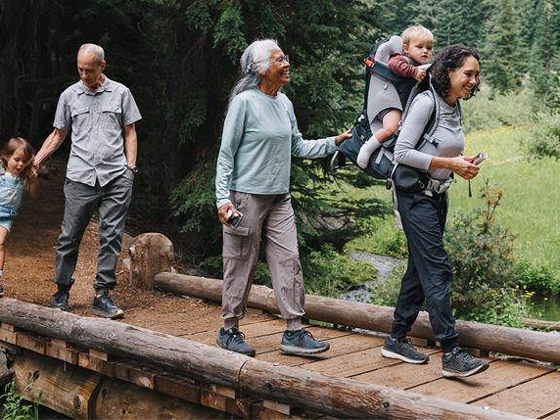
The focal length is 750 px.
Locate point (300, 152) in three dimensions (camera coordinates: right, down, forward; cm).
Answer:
(14, -41, 530)

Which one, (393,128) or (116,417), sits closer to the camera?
(393,128)

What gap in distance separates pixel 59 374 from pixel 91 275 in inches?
113

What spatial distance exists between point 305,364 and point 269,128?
5.43 ft

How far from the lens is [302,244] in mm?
10065

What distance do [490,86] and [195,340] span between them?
146 feet

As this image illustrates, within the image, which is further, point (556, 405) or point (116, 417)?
point (116, 417)

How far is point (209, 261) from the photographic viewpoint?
33.0ft

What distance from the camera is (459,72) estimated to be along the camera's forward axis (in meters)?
4.59

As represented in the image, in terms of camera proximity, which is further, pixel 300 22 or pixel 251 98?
pixel 300 22

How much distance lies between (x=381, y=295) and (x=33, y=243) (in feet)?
16.1

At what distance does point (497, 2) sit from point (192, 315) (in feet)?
169

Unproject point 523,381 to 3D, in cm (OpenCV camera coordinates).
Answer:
(160, 112, 490)

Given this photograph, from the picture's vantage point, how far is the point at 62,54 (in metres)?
13.9

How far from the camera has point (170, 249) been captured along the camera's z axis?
324 inches

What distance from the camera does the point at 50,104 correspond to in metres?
13.3

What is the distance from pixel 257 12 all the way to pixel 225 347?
220 inches

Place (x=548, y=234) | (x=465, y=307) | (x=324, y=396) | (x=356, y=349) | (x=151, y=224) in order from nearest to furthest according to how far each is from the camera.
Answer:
(x=324, y=396) → (x=356, y=349) → (x=465, y=307) → (x=151, y=224) → (x=548, y=234)

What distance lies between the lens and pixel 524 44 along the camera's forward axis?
50246mm

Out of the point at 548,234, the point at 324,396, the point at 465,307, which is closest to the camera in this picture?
the point at 324,396

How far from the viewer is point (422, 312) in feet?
19.9

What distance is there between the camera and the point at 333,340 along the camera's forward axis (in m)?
5.97

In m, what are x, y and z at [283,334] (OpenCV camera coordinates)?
(0.03, 0.95, 5.70)
